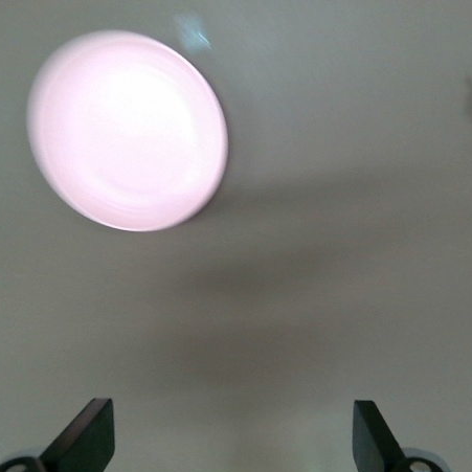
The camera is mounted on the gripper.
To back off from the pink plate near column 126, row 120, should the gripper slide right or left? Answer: right
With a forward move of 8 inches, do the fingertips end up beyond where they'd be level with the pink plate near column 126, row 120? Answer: no
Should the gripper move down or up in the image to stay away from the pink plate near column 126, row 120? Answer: down
